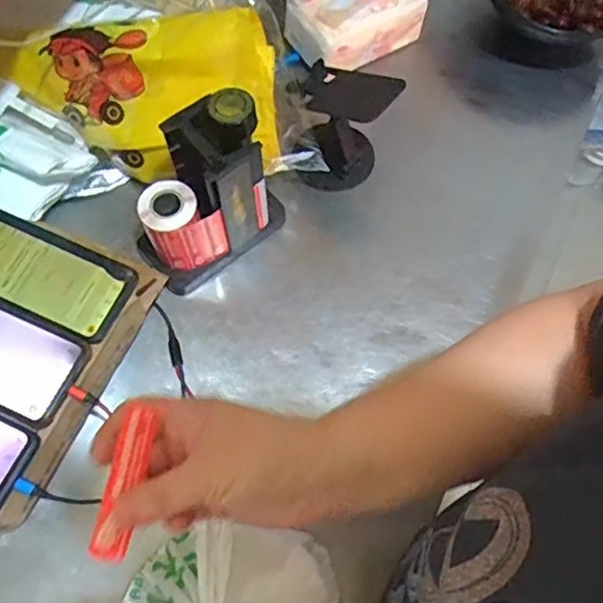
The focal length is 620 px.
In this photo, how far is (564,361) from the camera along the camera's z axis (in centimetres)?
33.7

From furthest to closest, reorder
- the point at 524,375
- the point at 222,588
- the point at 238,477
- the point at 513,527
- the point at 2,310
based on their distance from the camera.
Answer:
the point at 2,310
the point at 222,588
the point at 524,375
the point at 238,477
the point at 513,527

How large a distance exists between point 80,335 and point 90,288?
0.043m

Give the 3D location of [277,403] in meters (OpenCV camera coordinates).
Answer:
(-0.022, 0.096, 0.584)

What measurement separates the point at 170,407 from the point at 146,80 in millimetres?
370

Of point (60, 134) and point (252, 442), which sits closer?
point (252, 442)

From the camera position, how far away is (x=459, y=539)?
28.8cm

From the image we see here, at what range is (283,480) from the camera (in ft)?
1.041

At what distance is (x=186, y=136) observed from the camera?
0.525m

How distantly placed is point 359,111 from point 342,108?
0.070ft

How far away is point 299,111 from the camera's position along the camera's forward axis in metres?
0.574

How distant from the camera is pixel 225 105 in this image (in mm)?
516

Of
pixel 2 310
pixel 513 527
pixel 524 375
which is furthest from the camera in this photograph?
pixel 2 310

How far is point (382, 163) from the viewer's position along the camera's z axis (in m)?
0.702

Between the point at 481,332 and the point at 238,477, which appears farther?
the point at 481,332

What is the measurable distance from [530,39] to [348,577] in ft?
2.055

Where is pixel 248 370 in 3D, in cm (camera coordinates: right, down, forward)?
(-5.1, 6.6, 59.6)

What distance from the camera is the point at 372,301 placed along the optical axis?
61.4cm

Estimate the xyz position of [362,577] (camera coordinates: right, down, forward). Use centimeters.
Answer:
(6.2, 28.0, 62.7)

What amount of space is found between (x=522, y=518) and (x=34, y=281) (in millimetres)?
432

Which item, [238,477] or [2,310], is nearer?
[238,477]

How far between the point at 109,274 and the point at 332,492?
0.304 m

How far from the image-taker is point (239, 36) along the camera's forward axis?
0.539 meters
